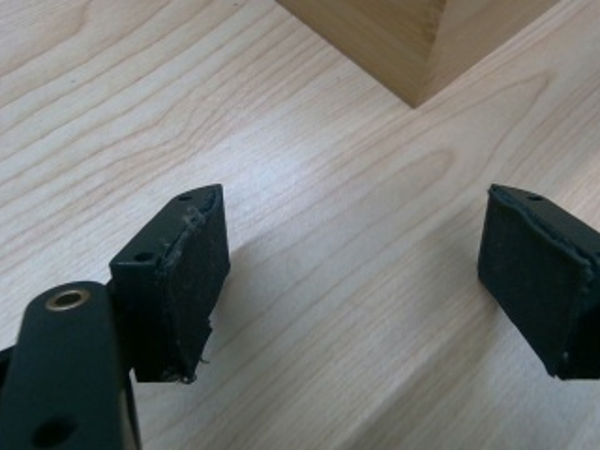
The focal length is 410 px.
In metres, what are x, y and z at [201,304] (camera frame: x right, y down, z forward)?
(-0.019, 0.016, 0.081)

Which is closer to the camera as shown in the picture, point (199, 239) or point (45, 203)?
point (199, 239)

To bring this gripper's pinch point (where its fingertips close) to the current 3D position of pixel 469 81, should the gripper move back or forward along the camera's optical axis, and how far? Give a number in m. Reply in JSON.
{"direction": "forward", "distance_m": 0.020}

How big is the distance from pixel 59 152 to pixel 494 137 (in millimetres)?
130

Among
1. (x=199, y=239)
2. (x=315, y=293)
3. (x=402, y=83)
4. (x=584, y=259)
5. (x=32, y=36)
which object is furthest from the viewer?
(x=32, y=36)

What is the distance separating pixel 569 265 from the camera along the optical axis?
0.060 meters

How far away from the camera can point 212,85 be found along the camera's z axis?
133 millimetres

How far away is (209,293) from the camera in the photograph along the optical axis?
0.277 ft

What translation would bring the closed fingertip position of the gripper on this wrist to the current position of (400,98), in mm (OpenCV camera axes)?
(14, -42, 17)

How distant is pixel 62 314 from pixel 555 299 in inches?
3.06

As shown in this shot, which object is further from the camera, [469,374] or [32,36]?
[32,36]

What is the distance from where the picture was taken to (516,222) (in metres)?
0.076

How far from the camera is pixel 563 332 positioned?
6.4 cm

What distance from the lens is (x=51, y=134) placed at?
12.7cm

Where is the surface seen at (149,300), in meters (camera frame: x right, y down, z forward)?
(-0.024, 0.012, 0.068)

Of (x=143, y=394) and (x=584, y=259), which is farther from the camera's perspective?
(x=143, y=394)

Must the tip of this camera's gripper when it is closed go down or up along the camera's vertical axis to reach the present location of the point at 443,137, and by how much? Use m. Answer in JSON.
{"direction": "up", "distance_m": 0.029}

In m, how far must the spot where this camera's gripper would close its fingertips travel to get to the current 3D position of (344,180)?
0.016

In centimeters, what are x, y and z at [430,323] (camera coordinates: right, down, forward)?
(3.2, 2.4, 9.8)

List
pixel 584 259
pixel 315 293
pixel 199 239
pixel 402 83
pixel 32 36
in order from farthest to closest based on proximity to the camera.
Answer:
pixel 32 36
pixel 402 83
pixel 315 293
pixel 199 239
pixel 584 259

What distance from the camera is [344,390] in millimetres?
92

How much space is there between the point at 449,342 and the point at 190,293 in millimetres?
61

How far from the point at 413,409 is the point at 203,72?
0.385 feet

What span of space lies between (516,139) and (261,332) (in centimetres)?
9.4

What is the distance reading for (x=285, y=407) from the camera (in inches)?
3.60

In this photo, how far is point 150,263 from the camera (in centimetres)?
6.6

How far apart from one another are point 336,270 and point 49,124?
9.8 centimetres
